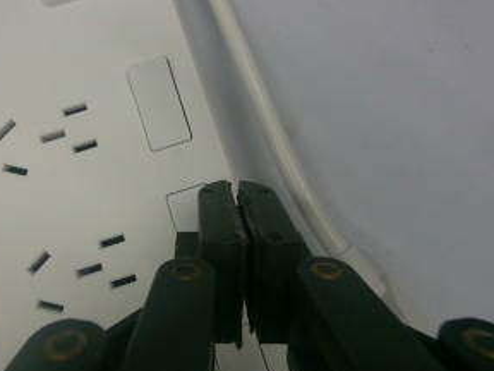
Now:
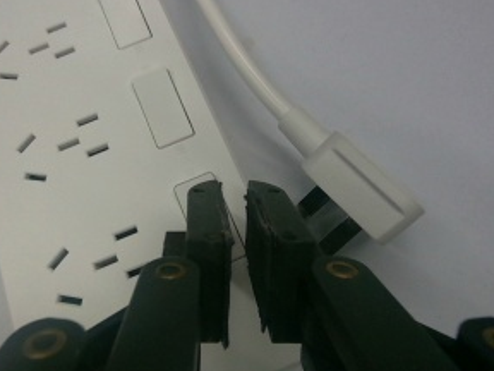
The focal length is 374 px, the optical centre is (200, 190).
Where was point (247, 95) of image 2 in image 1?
[288, 197]
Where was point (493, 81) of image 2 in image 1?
out of view
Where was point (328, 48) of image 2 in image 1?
[383, 150]
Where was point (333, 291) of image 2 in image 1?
on the gripper
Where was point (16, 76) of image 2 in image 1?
[25, 170]
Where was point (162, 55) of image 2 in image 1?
[203, 169]
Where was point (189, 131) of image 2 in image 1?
moved
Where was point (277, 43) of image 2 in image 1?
[327, 136]
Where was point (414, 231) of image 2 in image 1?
out of view
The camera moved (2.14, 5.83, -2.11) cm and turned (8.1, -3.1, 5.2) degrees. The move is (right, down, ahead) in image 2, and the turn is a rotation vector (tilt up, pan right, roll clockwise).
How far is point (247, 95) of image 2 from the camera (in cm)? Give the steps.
In image 1: (288, 197)
Lens distortion: small
Corrected for the turn = (288, 197) rotated by (-8.1, 3.1, -5.2) degrees = (314, 242)
Disparity in y = 242 - 95 = 147 px
Pixels from centre = 242 - 190 = 52 px
Depth = (focal length * move down - pixels from centre * move ahead) / disparity = (374 * 5.83 - 52 * (-2.11)) / 147 = (2180.42 - (-109.72)) / 147 = 2290.14 / 147 = 15.6 cm
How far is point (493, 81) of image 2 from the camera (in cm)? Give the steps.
In image 1: out of view, so can't triangulate
Estimated depth: about 14.8 cm
